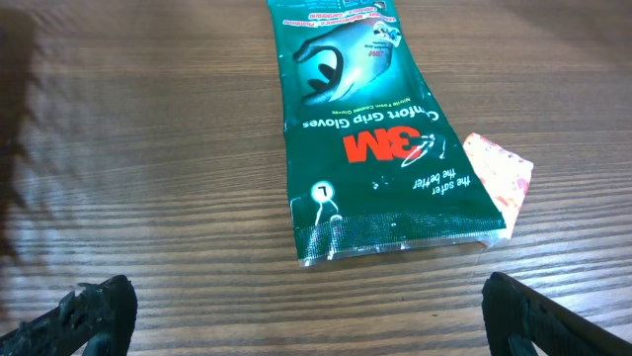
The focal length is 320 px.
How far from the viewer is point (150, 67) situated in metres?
0.284

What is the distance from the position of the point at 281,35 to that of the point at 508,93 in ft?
0.768

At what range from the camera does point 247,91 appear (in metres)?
0.284

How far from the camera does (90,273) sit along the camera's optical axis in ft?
0.650

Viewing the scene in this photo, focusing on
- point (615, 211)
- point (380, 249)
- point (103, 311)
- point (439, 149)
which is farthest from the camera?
point (615, 211)

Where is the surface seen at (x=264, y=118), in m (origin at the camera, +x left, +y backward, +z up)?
(0.045, -0.272, 0.051)

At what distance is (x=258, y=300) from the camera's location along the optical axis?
0.665 feet

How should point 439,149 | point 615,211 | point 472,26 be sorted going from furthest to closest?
point 472,26
point 615,211
point 439,149

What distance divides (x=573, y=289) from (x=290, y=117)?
9.72 inches

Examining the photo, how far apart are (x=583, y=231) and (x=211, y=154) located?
30.3 centimetres

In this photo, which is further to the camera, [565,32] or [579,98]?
[565,32]

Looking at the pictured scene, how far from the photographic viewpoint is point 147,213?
221 millimetres

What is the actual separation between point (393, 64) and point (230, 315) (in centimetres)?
23.8

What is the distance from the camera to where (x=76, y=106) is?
255mm

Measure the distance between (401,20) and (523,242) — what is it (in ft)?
0.869

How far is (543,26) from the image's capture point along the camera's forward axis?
0.391 m

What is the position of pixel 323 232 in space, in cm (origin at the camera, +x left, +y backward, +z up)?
(-0.4, -20.6, -3.5)

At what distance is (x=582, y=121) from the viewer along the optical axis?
317mm

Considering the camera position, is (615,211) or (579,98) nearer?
(615,211)

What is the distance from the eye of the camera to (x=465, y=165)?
9.24 inches

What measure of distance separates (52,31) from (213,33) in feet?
0.468

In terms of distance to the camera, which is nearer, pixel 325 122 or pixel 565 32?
pixel 325 122

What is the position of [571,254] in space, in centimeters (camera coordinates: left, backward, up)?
(-19.6, -24.5, -5.9)
